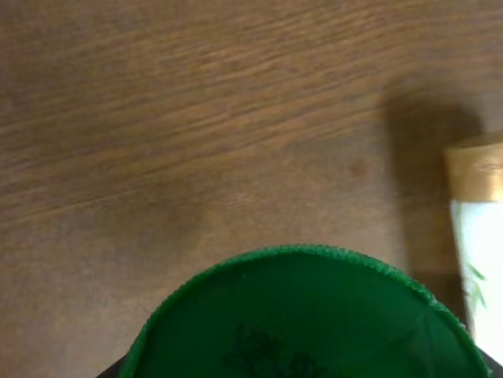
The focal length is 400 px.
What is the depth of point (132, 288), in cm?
20.5
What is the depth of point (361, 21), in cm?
20.0
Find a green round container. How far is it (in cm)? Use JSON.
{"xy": [300, 346], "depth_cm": 6.5}
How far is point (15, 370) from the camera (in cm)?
20.3
